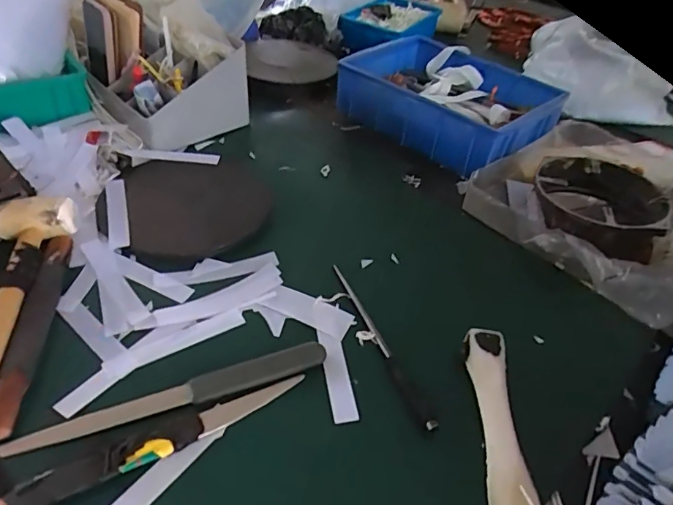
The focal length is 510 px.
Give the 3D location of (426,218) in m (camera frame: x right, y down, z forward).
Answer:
(0.111, -0.042, 0.626)

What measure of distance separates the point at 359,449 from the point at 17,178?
51.2 centimetres

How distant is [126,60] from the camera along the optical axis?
2.359 ft

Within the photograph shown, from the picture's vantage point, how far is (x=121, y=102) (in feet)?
2.318

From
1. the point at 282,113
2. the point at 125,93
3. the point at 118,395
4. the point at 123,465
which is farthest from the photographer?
the point at 282,113

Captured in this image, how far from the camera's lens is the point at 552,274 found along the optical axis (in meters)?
0.569

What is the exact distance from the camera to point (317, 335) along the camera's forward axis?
0.488 meters

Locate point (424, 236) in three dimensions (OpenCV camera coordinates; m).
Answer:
(0.104, -0.019, 0.607)

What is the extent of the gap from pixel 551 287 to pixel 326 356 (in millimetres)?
263

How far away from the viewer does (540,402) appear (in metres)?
0.458

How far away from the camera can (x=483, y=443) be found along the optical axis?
411mm

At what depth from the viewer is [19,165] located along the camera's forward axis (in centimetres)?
62.4

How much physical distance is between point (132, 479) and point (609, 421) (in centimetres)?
39.4

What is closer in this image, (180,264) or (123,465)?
(123,465)

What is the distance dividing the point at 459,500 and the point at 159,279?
0.348 m

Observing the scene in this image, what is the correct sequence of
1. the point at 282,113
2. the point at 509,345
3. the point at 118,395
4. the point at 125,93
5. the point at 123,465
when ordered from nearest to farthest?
the point at 123,465
the point at 118,395
the point at 509,345
the point at 125,93
the point at 282,113

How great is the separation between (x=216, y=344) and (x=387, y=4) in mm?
814

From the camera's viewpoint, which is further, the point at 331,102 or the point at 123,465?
the point at 331,102

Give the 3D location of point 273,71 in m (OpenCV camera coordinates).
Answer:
(-0.102, -0.293, 0.828)

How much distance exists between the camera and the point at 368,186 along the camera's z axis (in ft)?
2.196

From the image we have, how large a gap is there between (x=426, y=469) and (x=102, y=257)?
0.383 metres

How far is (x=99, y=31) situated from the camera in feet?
2.420

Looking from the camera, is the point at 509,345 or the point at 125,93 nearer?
the point at 509,345
